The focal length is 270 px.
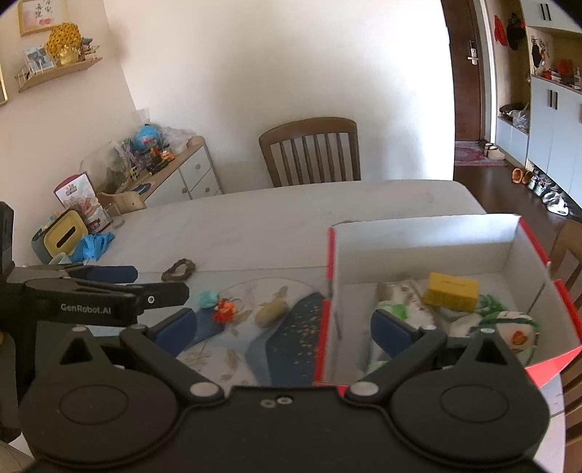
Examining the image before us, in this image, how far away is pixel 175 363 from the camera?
66 mm

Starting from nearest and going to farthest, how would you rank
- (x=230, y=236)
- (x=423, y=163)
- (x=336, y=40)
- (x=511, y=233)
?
(x=511, y=233) → (x=230, y=236) → (x=336, y=40) → (x=423, y=163)

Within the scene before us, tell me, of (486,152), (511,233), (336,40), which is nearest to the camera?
(511,233)

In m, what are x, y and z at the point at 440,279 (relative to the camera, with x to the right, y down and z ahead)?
(0.196, 0.039, 0.303)

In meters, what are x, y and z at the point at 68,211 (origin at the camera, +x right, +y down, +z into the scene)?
(-0.735, -0.126, 0.687)

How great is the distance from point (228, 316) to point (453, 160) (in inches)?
53.51

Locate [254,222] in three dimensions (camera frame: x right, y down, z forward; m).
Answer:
(-0.073, -0.060, 0.607)

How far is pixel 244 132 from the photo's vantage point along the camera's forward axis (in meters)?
1.27

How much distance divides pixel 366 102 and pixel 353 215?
2.787 feet

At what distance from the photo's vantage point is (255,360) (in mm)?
339

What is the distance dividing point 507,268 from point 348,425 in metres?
0.42

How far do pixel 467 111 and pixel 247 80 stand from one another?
2.50 meters

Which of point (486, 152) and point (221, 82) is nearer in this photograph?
point (221, 82)

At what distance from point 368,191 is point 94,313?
58.8 centimetres

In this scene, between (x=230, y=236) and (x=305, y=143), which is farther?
(x=305, y=143)

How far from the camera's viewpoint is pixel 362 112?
1.12 meters

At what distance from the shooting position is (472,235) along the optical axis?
0.31 m

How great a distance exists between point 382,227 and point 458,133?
2971 mm

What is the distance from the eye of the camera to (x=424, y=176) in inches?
49.90

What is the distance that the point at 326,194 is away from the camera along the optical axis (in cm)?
62.9

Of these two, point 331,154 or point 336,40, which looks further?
point 331,154

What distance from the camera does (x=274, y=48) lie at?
97.2cm

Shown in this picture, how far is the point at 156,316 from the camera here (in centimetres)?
43.4
